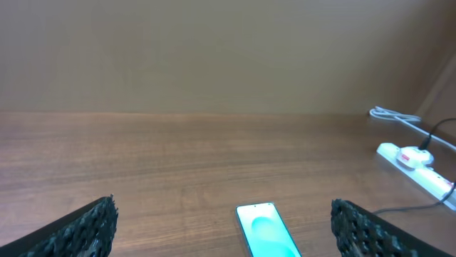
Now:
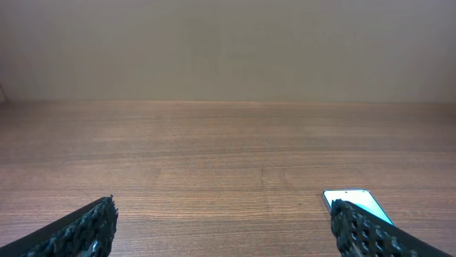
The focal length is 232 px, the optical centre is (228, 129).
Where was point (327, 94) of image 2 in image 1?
[248, 106]
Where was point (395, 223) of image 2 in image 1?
[291, 229]
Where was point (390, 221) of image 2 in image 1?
[286, 230]
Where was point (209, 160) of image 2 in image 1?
[128, 183]
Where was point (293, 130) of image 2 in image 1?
[214, 145]
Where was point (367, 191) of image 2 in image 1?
[272, 203]
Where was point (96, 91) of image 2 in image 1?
out of view
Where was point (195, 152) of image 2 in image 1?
[114, 174]
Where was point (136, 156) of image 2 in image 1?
[42, 185]
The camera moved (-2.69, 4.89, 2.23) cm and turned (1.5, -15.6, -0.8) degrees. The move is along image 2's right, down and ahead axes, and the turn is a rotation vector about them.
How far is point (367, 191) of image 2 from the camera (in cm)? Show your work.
Same point in image 1: (272, 203)
Lens distortion: small
Without the rotation = (272, 203) rotated by (-1.5, 15.6, 0.8) degrees = (342, 218)
Shift in y = 218 - 191 = 27 px
Pixels from centre = 218 - 129 = 89 px
Depth = (focal length · move down - pixels from centre · move ahead) / shift = (232 · 4.89 - 89 · 2.23) / 27 = (1134.48 - 198.47) / 27 = 936.01 / 27 = 34.7 cm
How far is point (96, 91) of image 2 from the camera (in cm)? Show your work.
Same point in image 1: out of view, so can't triangulate
Estimated depth ≈ 61.6 cm
